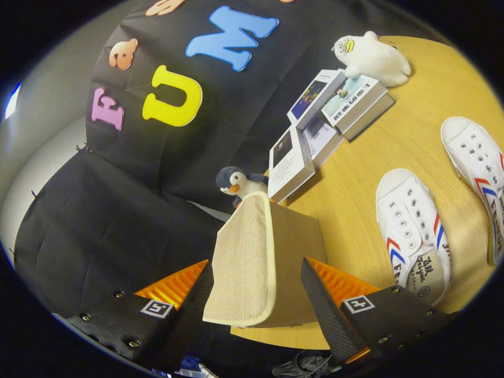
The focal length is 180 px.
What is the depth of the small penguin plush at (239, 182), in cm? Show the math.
Real span ≈ 14.2 cm
Opposite edges: (222, 191), (258, 173)
Span in the image = sqrt((258 - 222)^2 + (191 - 173)^2) = 40 px
Distance = focal length * real span / span in the image = 180 * 14.2 / 40 = 63.9 cm
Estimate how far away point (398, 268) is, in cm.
13.9
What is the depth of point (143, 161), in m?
0.972
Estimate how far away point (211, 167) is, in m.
1.005
